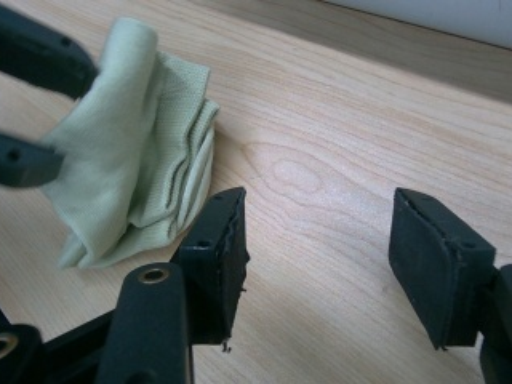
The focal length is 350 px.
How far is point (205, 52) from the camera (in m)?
0.199
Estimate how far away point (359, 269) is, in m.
0.130
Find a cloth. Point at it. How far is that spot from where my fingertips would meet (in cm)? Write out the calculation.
Where the fingertips would meet: pixel (316, 212), depth ≈ 11.2 cm
Cloth: pixel (133, 138), depth ≈ 13.3 cm
Forward = object depth - fingertip depth = 13.3 - 11.2 = 2.1 cm
Right of the fingertips ≈ -6.9 cm
Down from the fingertips ≈ -2.7 cm
Distance = sqrt(forward^2 + right^2 + down^2) = sqrt(2.1^2 + (-6.9)^2 + (-2.7)^2) = 7.7 cm
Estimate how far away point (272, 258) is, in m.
0.141
